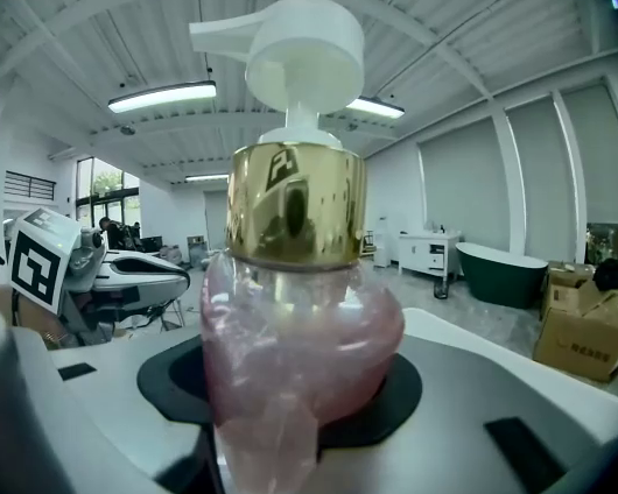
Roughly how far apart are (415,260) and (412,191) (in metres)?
1.399

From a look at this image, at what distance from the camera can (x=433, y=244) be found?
261.1 cm

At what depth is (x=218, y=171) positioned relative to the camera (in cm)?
374.3

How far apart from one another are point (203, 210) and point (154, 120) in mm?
3999

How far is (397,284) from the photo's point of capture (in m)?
2.920

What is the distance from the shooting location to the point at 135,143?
75.70 inches

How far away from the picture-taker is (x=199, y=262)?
4.873 meters

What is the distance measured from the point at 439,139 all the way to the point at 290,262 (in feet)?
12.948

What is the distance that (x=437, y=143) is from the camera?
2580mm

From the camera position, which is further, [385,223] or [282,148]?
[385,223]

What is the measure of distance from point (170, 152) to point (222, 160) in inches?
48.99

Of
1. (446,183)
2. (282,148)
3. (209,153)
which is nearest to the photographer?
(282,148)

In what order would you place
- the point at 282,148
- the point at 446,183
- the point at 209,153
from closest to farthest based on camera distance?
the point at 282,148
the point at 446,183
the point at 209,153

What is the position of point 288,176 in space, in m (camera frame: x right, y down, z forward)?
(-0.009, -0.031, 0.073)

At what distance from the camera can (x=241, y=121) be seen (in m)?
2.009

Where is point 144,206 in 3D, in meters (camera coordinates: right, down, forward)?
(-5.541, -1.259, 4.326)

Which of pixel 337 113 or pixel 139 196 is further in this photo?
pixel 139 196

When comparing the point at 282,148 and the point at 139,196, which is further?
the point at 139,196

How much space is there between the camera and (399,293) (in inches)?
102.84

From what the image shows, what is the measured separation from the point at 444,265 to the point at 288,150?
3.222m

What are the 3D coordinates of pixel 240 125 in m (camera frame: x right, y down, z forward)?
(-0.939, -1.734, 2.031)

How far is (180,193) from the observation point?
15.766ft

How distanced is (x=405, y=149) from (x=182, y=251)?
6996 mm
